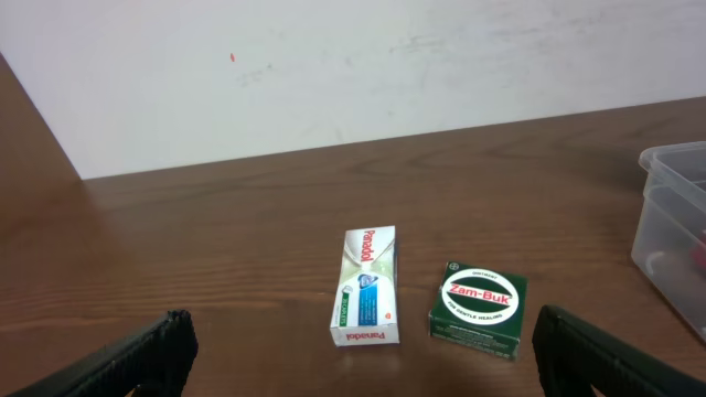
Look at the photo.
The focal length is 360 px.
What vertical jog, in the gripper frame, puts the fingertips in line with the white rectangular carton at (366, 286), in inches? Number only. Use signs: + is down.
5

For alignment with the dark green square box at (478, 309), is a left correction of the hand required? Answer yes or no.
No

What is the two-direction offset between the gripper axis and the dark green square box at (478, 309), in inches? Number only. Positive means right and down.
[4, 5]

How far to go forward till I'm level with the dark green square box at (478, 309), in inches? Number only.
5

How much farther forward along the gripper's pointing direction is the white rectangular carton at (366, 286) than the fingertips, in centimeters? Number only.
16

